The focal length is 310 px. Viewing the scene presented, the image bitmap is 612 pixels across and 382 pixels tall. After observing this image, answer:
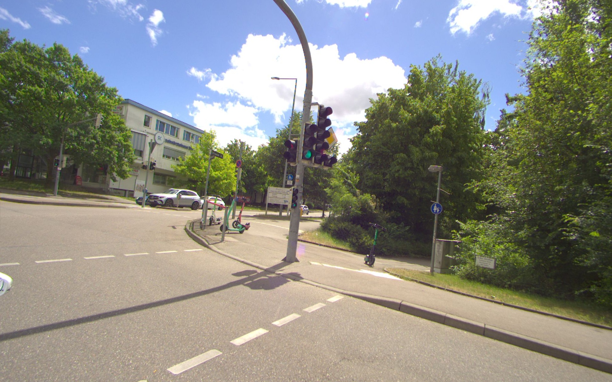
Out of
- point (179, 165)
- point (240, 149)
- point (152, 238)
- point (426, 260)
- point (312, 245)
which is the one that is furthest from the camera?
point (240, 149)

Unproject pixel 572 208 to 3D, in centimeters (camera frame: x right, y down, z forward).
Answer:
(760, 26, 900)

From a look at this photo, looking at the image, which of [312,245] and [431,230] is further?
[431,230]

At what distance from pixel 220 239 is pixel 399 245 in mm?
12890

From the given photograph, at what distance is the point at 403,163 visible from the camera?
21983mm

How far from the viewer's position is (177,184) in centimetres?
4210

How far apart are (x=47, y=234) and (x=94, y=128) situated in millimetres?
23046

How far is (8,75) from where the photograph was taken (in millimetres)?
26650

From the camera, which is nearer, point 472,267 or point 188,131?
point 472,267

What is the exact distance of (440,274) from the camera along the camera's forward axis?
37.0 feet

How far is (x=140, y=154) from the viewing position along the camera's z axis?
38.5 m

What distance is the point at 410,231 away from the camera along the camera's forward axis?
23056 millimetres

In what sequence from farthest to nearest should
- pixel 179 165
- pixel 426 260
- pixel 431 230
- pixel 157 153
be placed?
pixel 179 165
pixel 157 153
pixel 431 230
pixel 426 260

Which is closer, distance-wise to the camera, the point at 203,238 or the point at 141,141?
the point at 203,238

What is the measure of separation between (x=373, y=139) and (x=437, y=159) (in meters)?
5.05

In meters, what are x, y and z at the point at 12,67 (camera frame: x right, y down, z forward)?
(-21.96, -9.46, 23.41)

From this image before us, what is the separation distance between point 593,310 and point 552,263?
6.93 feet

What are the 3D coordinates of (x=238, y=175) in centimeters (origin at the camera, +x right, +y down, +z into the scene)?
(-933, -314, 4266)

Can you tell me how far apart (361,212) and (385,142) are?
6.52m

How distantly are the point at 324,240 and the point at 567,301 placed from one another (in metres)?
9.47

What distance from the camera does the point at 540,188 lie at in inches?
373

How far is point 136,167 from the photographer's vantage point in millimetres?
38452

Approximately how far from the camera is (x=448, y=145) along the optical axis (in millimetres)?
21095
